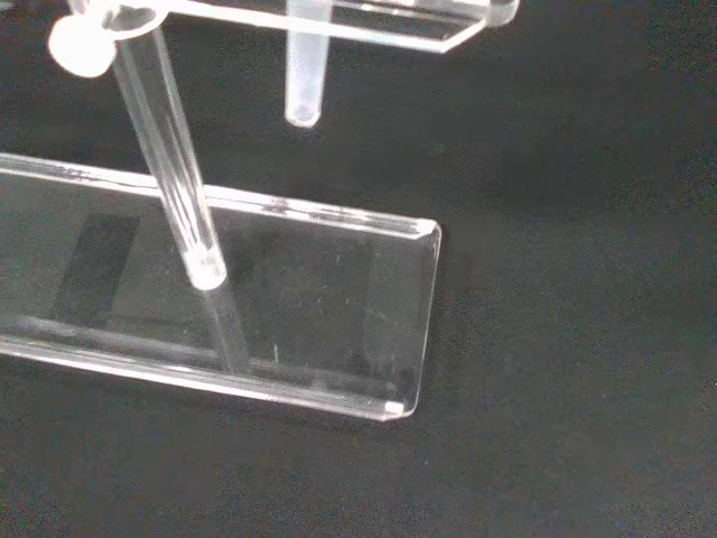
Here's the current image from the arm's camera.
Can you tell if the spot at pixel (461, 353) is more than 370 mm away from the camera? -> No
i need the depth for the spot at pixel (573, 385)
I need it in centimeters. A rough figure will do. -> 29
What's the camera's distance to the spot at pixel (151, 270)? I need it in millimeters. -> 304
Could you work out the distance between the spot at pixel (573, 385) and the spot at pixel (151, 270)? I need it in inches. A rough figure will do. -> 7
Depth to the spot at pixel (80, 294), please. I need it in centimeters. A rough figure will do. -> 30
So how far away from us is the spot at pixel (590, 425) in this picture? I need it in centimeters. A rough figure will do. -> 28
